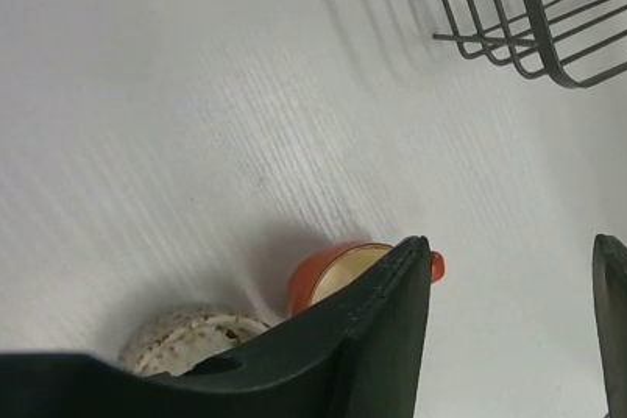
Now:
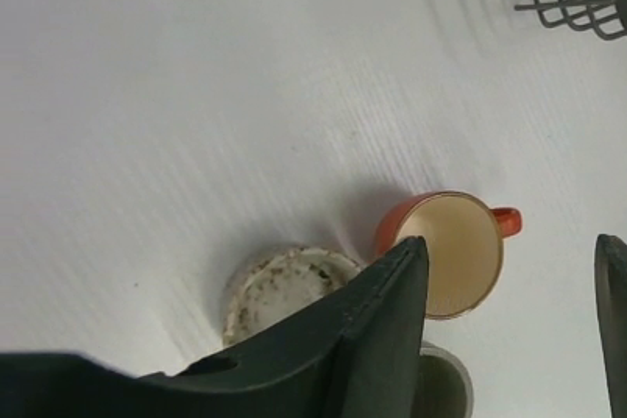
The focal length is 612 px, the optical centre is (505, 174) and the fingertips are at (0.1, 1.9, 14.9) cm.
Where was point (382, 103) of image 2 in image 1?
[292, 144]
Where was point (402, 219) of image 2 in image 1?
[324, 270]
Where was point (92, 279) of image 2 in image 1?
out of view
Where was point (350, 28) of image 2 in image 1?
[253, 65]
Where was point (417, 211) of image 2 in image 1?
[338, 262]
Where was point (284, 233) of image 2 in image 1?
[185, 294]
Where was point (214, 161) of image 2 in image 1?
[99, 219]
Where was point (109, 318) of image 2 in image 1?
out of view
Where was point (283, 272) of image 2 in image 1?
[184, 337]
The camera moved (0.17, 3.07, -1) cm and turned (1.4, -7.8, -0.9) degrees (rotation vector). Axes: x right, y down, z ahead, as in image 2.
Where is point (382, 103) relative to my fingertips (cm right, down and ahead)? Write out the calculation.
In image 1: (292, 144)
Lens distortion: small
Without the rotation = (292, 144) rotated by (-1.4, 7.8, 0.9) degrees = (382, 157)
Parallax in y = 157 − 103 = 54 px
Pixels from centre = 157 − 174 = -17 px
Depth = (focal length × move down − pixels from centre × move ahead) ÷ parallax = (612 × 3.07 − (-17) × (-1)) ÷ 54 = (1878.84 − 17) ÷ 54 = 1861.84 ÷ 54 = 34.5 cm
Right of the camera = (x − centre x) × depth ÷ focal length = (382 − 505) × 34.5 ÷ 612 = -6.9 cm
Down from the camera = (y − centre y) × depth ÷ focal length = (103 − 174) × 34.5 ÷ 612 = -4.0 cm
Offset = (right, down, depth) − fingertips = (-6.9, -4.0, 34.5) − (0.1, 1.9, 14.9) = (-7.0, -5.9, 19.6) cm
Would the fingertips close on that exact spot? no
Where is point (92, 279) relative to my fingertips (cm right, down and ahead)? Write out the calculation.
In image 1: out of view, so can't triangulate
Depth by eye ≈ 26.7 cm
Right of the camera ≈ -18.3 cm
Down from the camera ≈ 4.7 cm
Offset = (right, down, depth) − fingertips = (-18.3, 4.7, 26.7) − (0.1, 1.9, 14.9) = (-18.4, 2.8, 11.8) cm
Would the fingertips close on that exact spot? no
